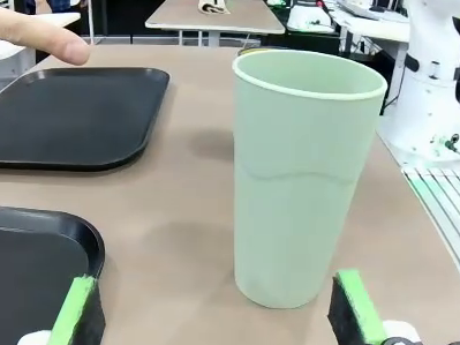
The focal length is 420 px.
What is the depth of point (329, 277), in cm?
30.9
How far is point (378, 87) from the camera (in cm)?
22.3
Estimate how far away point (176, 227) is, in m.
0.36
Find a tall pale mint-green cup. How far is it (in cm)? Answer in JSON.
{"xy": [307, 106], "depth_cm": 19.6}
